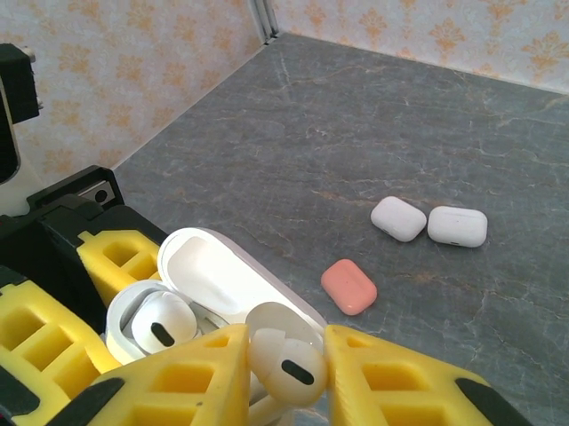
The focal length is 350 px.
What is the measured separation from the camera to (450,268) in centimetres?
37.2

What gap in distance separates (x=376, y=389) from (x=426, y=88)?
1.867ft

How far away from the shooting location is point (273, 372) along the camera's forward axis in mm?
82

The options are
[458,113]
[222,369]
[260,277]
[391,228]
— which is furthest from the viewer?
[458,113]

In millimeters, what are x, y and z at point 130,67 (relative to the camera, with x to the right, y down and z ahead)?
(-303, -274, 663)

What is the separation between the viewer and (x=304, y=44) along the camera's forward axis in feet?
2.386

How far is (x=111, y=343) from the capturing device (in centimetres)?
9.3

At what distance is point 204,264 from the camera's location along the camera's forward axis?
100mm

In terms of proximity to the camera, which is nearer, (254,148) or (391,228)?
(391,228)

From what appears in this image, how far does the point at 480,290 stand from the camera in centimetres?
35.1

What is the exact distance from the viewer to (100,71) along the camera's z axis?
62.9 cm

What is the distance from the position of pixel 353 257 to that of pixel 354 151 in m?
0.175

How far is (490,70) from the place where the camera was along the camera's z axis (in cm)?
54.2

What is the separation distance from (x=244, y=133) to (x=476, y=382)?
573 millimetres

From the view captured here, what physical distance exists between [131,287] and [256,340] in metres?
0.039

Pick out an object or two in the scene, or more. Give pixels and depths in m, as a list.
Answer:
- seated earbud (162, 324): 0.086 m
- closed pink case (348, 286): 0.370 m

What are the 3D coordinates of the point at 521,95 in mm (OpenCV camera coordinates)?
(331, -163, 489)

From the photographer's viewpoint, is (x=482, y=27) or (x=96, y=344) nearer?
(x=96, y=344)
